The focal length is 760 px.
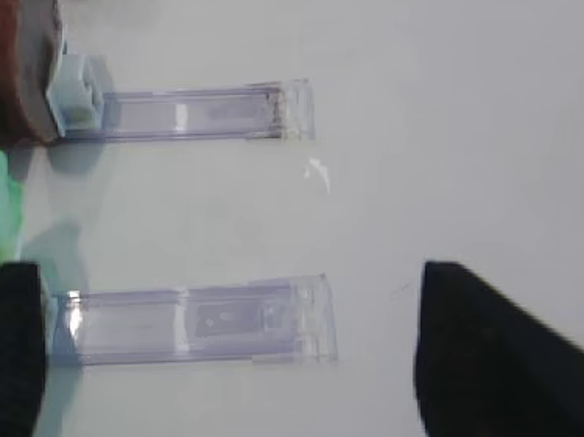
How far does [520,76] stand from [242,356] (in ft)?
0.749

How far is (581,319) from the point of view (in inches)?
14.13

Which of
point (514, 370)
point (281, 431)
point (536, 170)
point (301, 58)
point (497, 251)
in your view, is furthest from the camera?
point (301, 58)

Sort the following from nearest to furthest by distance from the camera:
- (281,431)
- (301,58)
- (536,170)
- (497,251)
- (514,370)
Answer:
(514,370) < (281,431) < (497,251) < (536,170) < (301,58)

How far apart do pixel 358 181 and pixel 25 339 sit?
30.0 cm

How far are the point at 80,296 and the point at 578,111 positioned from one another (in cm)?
28.1

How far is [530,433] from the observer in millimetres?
87

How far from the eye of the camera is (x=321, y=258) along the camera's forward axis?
37.3 centimetres

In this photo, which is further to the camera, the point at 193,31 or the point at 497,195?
the point at 193,31

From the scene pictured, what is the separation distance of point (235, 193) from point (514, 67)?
0.590ft

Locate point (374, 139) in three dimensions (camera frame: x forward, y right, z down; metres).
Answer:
(0.413, 0.045, -0.043)

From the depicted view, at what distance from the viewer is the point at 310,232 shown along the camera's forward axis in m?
0.381

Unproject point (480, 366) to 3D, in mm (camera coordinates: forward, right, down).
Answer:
(100, 23, 18)

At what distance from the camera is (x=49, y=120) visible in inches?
15.03

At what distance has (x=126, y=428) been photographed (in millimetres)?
327

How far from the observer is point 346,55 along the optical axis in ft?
1.467

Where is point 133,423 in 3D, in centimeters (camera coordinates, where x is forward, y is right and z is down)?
(32.8, -6.8, 8.7)

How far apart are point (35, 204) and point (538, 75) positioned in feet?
0.942

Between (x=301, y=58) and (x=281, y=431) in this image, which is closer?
(x=281, y=431)

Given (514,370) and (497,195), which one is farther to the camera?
(497,195)

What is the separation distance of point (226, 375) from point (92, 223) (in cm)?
10.7

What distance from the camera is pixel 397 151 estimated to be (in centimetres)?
40.9

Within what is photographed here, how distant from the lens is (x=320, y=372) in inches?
13.46
